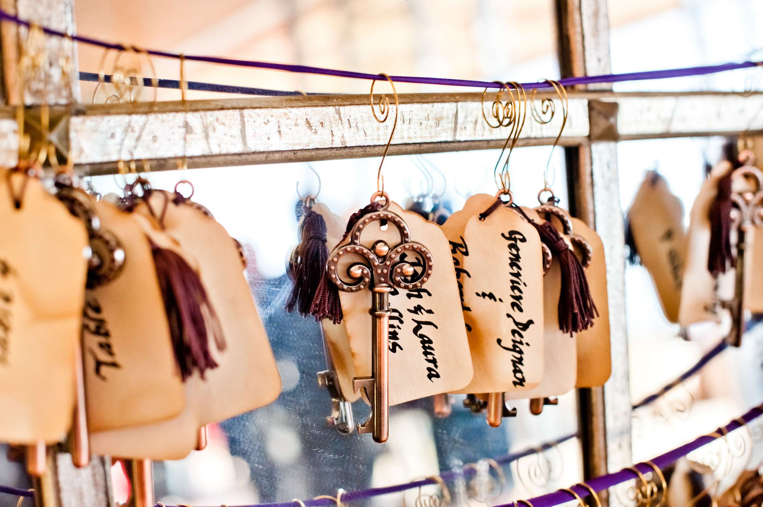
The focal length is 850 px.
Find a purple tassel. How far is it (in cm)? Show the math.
Pixel: (186, 312)
Opposite edges: (168, 249), (203, 377)
Span in pixels = √((203 - 168)² + (377 - 249)²) = 133 px
Real span ≈ 3.4 cm
Distance from the camera = focal length · real span / span in pixels = 850 · 3.4 / 133 = 21.7 cm
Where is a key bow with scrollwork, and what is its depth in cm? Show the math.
Pixel: (380, 258)
Opposite edges: (328, 260), (431, 256)
Span in pixels = √((431 - 328)² + (260 - 256)²) = 103 px
Real span ≈ 3.0 cm
Distance from the camera = focal length · real span / span in pixels = 850 · 3.0 / 103 = 24.8 cm
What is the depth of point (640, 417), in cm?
34.0
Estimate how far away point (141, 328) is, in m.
0.212
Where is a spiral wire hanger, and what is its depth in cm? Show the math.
Pixel: (382, 120)
Opposite edges: (384, 208), (385, 74)
Span in pixels = √((385 - 384)² + (208 - 74)²) = 134 px
Real span ≈ 4.3 cm
Distance from the camera = focal length · real span / span in pixels = 850 · 4.3 / 134 = 27.3 cm
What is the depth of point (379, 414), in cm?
24.3
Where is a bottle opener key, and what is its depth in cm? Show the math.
Pixel: (379, 284)
Opposite edges: (374, 440), (386, 197)
Span in pixels = √((386 - 374)² + (440 - 197)²) = 243 px
Real span ≈ 7.0 cm
Distance from the camera = focal length · real span / span in pixels = 850 · 7.0 / 243 = 24.5 cm
